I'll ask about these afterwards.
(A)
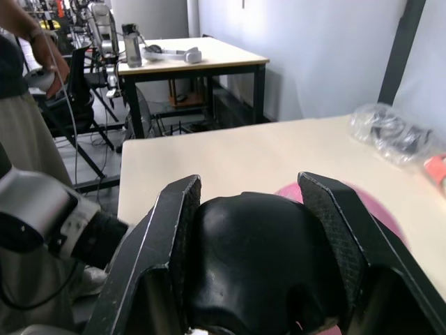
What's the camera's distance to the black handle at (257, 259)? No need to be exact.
about 7 centimetres
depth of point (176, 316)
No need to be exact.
about 6 centimetres
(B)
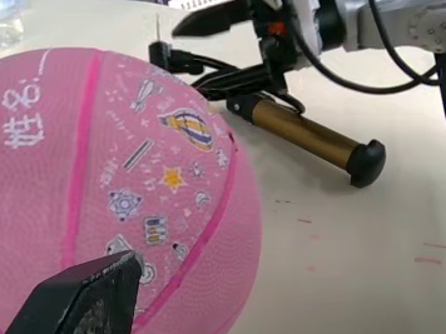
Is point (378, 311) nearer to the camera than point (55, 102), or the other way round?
point (55, 102)
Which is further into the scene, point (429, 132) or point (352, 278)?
point (429, 132)
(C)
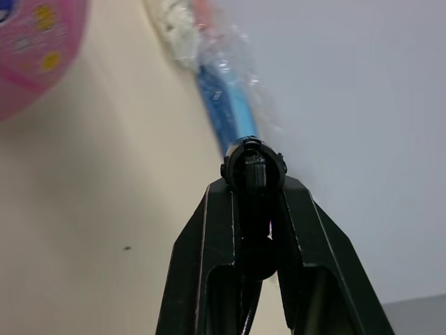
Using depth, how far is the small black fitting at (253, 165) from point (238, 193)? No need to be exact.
about 1 centimetre
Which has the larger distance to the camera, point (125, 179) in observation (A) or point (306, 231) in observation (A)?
point (125, 179) in observation (A)
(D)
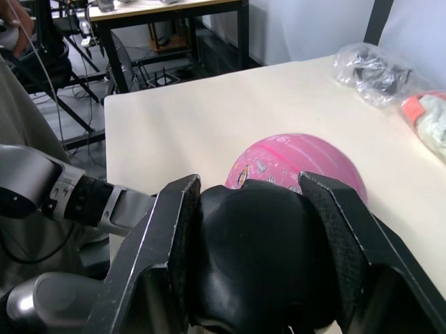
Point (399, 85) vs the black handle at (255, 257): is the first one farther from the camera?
yes
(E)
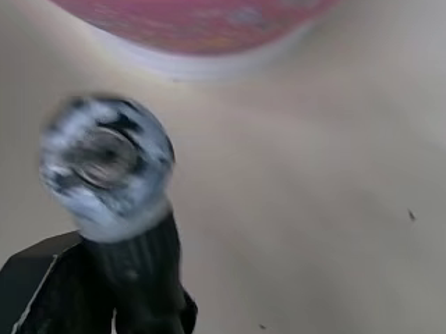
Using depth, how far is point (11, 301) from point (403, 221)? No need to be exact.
about 17 centimetres
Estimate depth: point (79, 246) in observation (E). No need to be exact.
about 8 centimetres
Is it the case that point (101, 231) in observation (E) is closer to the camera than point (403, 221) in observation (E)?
yes
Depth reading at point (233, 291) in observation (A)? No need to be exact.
about 6 centimetres
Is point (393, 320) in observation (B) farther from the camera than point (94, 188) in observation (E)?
yes
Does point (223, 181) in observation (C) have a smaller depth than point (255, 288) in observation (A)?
no
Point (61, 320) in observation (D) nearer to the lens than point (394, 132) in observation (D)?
yes
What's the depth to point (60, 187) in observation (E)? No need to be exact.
about 8 centimetres
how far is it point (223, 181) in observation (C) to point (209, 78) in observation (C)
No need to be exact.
about 40 centimetres
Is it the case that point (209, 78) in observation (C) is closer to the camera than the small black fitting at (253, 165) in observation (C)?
no
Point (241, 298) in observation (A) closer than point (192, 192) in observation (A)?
yes
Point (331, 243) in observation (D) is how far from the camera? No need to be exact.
about 7 centimetres
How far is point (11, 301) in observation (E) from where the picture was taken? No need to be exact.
about 7 centimetres
